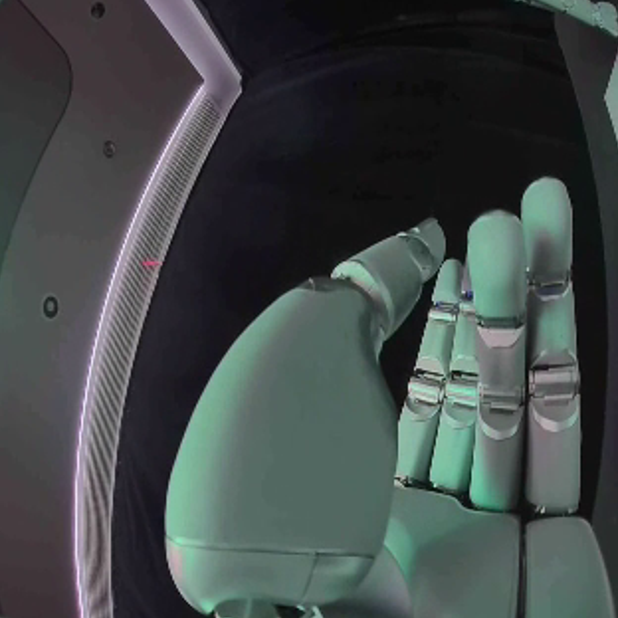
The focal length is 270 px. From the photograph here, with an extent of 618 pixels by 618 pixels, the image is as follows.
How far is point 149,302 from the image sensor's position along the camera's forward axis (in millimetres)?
1349

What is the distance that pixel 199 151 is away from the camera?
1556mm

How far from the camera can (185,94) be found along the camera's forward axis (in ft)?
4.94

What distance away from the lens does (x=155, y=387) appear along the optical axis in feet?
3.70

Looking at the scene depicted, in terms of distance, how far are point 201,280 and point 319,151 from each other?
644mm

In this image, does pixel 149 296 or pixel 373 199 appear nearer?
pixel 373 199

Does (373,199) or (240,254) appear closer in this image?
(373,199)

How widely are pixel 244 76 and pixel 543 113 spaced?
1.94 metres

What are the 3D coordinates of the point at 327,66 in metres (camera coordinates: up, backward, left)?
(0.980, -1.158, -0.041)

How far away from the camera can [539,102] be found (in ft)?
1.66

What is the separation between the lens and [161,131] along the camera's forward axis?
1423 mm

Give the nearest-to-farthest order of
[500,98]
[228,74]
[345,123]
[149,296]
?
[500,98] → [345,123] → [149,296] → [228,74]

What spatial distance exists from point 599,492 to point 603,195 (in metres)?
0.31

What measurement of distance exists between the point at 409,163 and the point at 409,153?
0.04m

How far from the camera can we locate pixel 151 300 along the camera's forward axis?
53.70 inches

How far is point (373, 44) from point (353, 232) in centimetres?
89.4

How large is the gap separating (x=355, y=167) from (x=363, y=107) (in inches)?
10.09

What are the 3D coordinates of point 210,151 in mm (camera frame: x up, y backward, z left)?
(777, -1559, 641)

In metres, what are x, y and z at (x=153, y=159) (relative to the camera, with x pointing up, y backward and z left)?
(0.693, -1.398, 0.943)

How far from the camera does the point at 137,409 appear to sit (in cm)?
118.0

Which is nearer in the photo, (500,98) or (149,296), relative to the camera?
(500,98)

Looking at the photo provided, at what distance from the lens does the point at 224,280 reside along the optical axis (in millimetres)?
1033

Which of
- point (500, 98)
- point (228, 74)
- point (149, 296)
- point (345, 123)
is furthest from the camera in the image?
point (228, 74)
